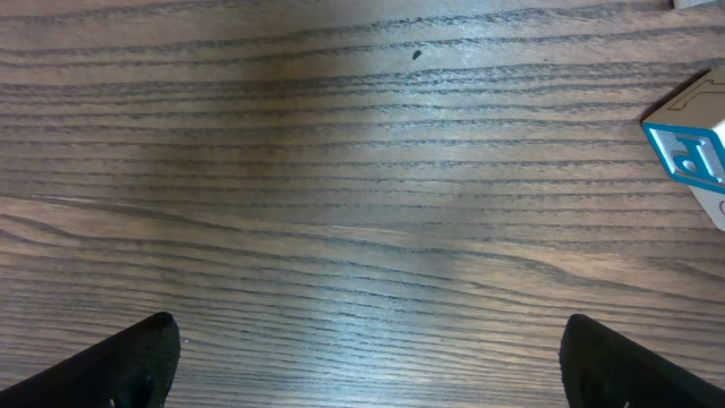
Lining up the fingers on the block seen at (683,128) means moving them 11 centimeters right and 4 centimeters up.
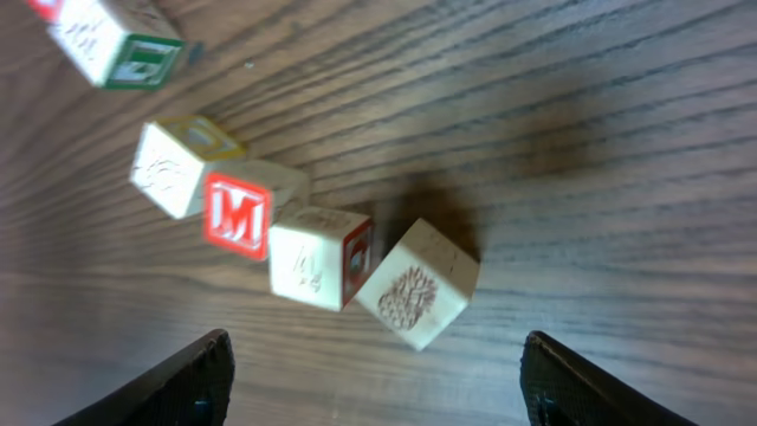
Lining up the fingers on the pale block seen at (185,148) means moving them 7 centimeters left and 3 centimeters up.
